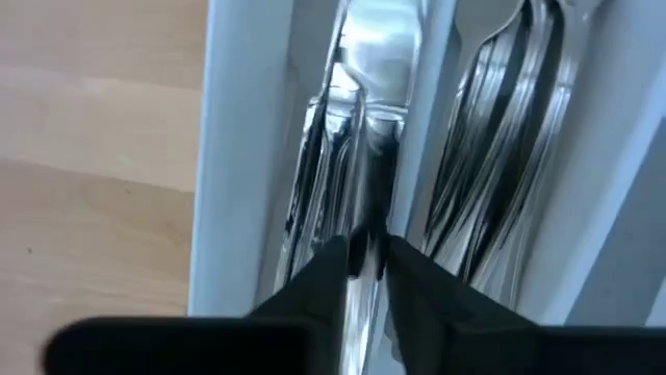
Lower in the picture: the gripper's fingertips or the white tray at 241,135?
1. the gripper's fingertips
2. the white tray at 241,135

1. the gripper's fingertips

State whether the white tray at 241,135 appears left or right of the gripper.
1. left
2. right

1. left

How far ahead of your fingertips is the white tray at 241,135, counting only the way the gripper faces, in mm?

16 millimeters.

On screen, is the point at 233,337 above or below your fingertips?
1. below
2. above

1. below

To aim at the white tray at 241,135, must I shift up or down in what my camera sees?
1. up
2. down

1. up

